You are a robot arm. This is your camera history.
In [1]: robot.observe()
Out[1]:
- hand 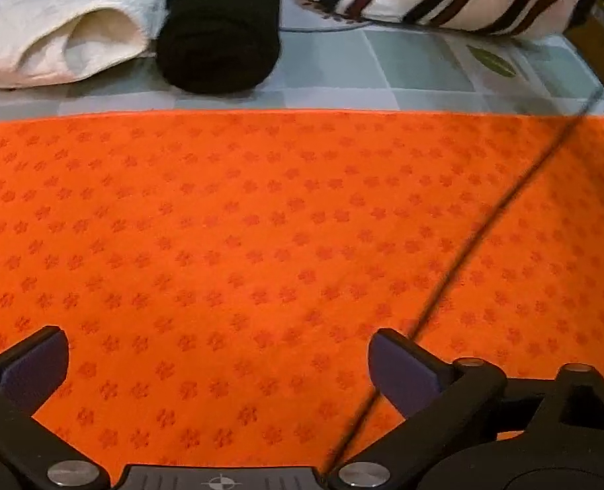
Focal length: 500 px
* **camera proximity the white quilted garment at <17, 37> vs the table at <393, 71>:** the white quilted garment
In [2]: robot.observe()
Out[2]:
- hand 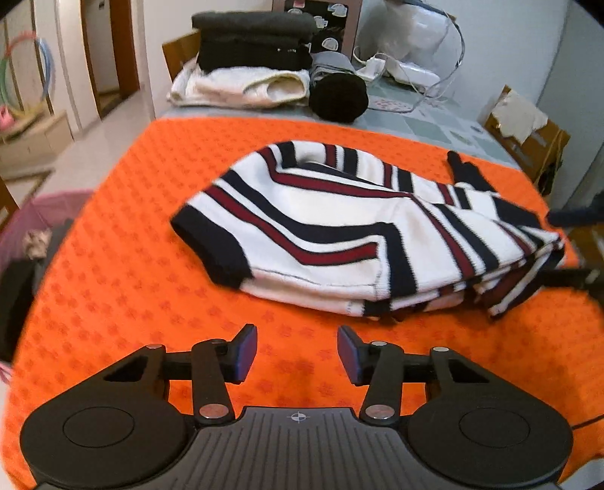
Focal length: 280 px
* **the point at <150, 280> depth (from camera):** 23.4cm
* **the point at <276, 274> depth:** 21.7cm
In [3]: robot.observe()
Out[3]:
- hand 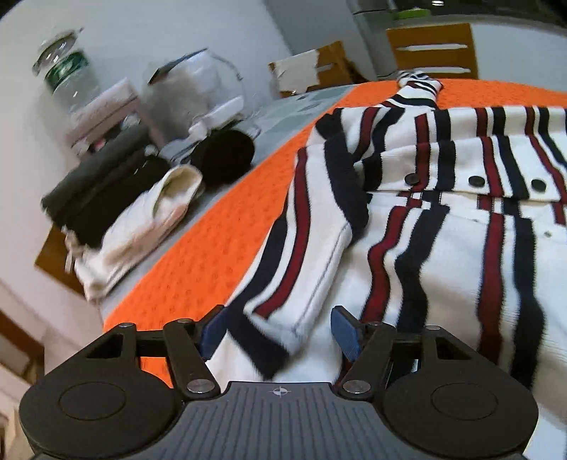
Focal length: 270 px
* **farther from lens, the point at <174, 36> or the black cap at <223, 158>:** the point at <174, 36>
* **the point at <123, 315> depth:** 29.9cm
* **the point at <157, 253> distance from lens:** 37.9cm
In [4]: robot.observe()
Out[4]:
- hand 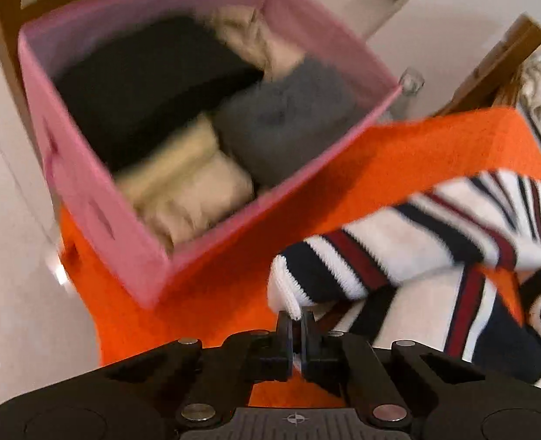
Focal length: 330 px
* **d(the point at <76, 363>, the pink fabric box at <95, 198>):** 66.5cm
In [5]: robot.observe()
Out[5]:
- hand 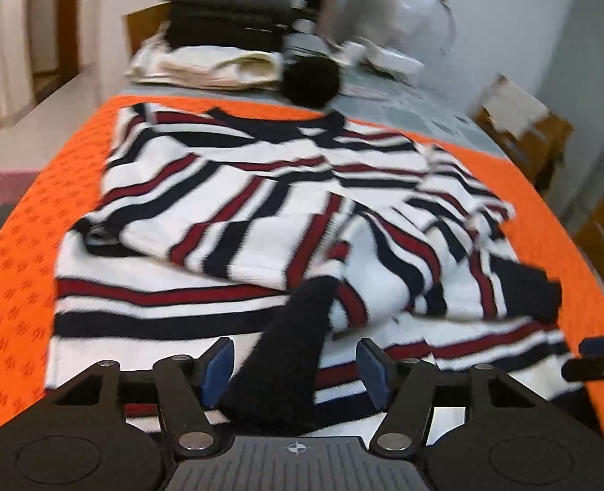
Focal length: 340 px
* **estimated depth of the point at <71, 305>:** 18.8cm
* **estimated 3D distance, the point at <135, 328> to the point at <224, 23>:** 57.0cm
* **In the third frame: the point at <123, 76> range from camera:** 74.6cm
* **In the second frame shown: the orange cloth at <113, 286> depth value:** 22.5cm
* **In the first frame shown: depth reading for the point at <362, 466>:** 6.7cm
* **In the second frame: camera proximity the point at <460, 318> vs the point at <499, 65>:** the point at <460, 318>
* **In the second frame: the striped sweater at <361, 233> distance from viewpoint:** 23.1cm
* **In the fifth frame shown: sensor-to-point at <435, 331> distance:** 25.0cm
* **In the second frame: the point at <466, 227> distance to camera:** 22.3cm
